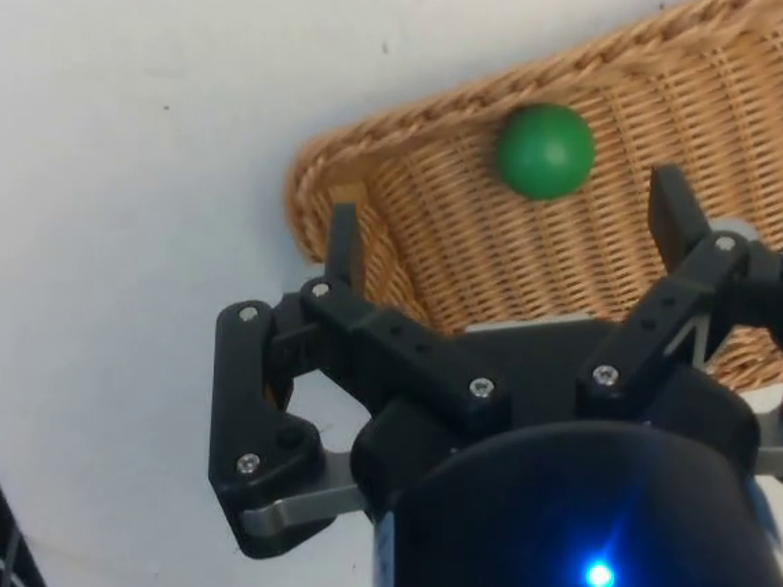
What's the minimum gripper opening that fits around the ball? Give it in millimeters. Answer in JSON. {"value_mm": 44}
